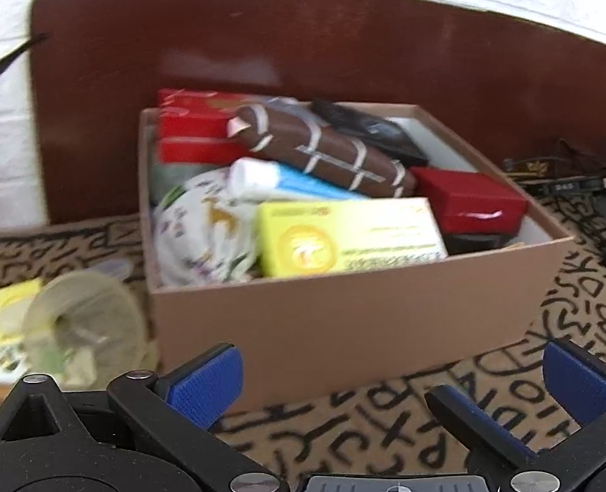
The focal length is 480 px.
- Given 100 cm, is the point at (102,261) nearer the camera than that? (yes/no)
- yes
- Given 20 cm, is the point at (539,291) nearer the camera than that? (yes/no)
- no
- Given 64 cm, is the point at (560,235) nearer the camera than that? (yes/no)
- yes
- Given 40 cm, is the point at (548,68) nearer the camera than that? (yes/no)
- no
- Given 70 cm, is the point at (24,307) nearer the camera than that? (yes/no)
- yes
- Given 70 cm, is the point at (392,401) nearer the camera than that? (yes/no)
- yes
